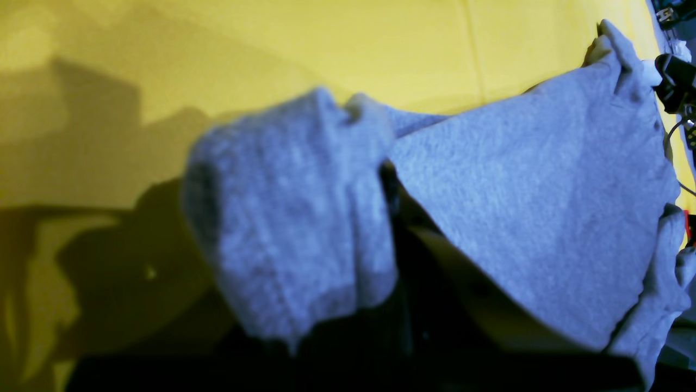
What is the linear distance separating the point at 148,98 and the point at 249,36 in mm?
45

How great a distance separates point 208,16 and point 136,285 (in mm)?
99

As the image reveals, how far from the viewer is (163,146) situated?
0.10 meters

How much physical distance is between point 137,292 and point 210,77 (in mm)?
78

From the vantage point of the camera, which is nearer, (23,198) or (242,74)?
(23,198)

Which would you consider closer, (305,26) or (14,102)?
(14,102)

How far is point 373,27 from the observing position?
0.15m

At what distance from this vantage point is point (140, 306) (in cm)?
9.4

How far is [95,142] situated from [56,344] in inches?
2.37

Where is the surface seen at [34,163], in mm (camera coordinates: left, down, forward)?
(92, -10, 83)

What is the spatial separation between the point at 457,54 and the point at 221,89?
15.5cm

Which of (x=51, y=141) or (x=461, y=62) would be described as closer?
(x=51, y=141)

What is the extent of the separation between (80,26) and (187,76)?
0.104ft

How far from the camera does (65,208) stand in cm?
8.6

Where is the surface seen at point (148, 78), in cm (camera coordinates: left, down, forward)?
(7.0, -4.1, 9.9)

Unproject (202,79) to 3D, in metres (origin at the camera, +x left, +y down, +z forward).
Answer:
(0.055, -0.044, 0.107)

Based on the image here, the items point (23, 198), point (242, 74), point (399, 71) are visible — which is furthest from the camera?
point (399, 71)

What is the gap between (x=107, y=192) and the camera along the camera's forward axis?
9.2 cm

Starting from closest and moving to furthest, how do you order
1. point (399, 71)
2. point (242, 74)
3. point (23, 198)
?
point (23, 198) → point (242, 74) → point (399, 71)

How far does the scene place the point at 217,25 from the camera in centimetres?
11.1

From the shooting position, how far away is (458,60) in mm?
196

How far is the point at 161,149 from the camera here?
0.327 feet

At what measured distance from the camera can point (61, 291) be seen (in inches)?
3.33
